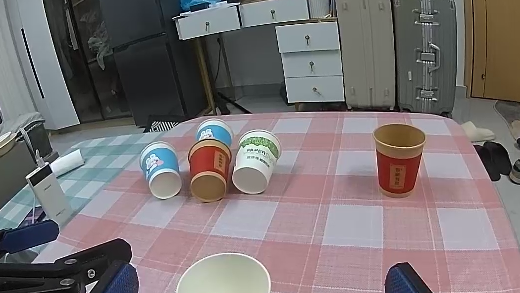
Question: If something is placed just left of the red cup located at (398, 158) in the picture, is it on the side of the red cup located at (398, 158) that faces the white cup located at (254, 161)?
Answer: yes

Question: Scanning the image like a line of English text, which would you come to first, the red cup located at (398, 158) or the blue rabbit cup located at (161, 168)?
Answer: the blue rabbit cup

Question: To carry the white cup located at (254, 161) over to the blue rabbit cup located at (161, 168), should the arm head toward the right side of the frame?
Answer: no

